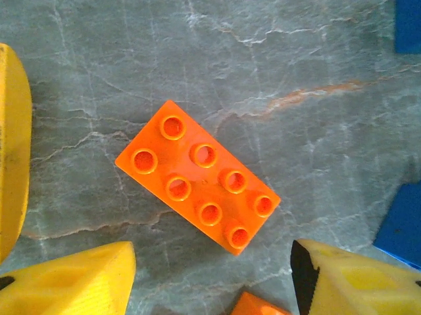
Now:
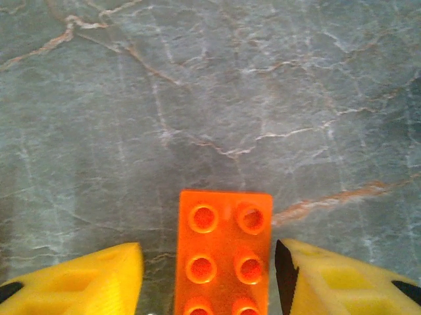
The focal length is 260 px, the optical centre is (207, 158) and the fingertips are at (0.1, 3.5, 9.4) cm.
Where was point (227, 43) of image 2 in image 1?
out of view
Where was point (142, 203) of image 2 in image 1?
[170, 77]
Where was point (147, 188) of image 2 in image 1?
[174, 63]
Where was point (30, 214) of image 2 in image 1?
[64, 78]
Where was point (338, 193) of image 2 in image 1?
[326, 86]
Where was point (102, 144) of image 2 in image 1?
[135, 18]
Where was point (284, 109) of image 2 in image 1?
[290, 9]
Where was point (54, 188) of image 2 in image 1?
[88, 54]
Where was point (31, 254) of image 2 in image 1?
[66, 116]
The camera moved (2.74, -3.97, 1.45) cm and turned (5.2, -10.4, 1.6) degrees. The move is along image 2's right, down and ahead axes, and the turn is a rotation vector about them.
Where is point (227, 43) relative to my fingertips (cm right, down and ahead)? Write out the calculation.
Same point in image 1: out of view, so can't triangulate
Estimated depth ~ 9.8 cm
Right of the camera = (x - centre x) * depth / focal length = (227 - 207) * 9.8 / 260 = 0.8 cm
Down from the camera = (y - centre y) * depth / focal length = (43 - 158) * 9.8 / 260 = -4.3 cm
From the fingertips = (right, down, depth) - fingertips = (0.8, -4.3, 9.8) - (0.1, 3.5, 9.4) = (0.7, -7.8, 0.4) cm
If I closed now, would that point be between the fingertips? no
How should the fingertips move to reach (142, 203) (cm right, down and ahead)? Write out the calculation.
Same point in image 1: (170, 77)
Lens distortion: small
Corrected for the turn = (170, 77) rotated by (-5.2, 10.4, -1.6) degrees = (216, 103)
Parallax in y = 103 - 203 = -100 px
Pixels from centre = 103 - 158 = -55 px
Depth = (focal length * move down - pixels from centre * move ahead) / parallax = (260 * (-3.97) - (-55) * 1.45) / (-100) = (-1032.2 - (-79.75)) / (-100) = -952.45 / (-100) = 9.5 cm
Right of the camera = (x - centre x) * depth / focal length = (142 - 207) * 9.5 / 260 = -2.4 cm
Down from the camera = (y - centre y) * depth / focal length = (203 - 158) * 9.5 / 260 = 1.6 cm
From the fingertips = (right, down, depth) - fingertips = (-2.4, 1.6, 9.5) - (0.1, 3.5, 9.4) = (-2.5, -1.9, 0.1) cm
If I closed now, would that point be between the fingertips? maybe
